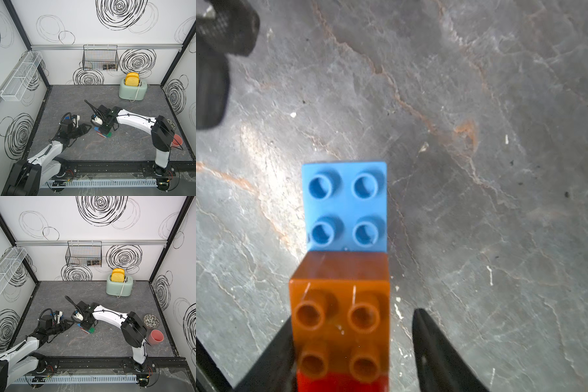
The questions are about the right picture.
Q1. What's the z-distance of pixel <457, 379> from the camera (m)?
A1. 0.064 m

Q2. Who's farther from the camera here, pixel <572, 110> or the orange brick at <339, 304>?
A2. Pixel <572, 110>

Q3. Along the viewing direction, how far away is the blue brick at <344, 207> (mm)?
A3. 80 mm

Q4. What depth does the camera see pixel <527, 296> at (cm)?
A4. 18.1 cm

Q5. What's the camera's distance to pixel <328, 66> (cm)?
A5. 13.9 cm

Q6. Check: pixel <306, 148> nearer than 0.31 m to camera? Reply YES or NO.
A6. YES

